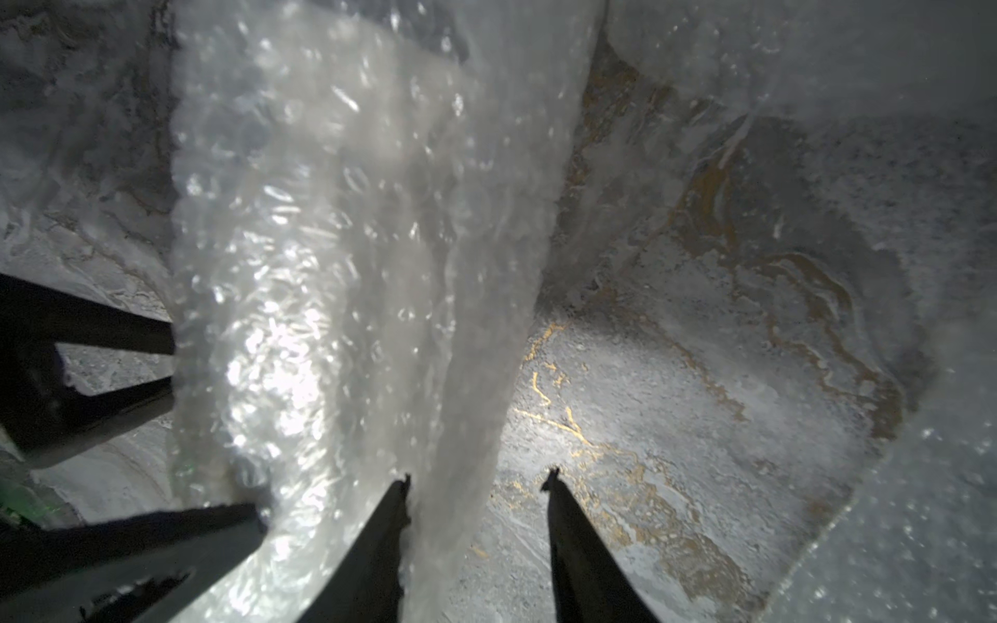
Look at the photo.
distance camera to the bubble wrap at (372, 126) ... 2.9 in
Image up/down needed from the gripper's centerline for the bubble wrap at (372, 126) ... Up
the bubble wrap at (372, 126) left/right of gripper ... Left
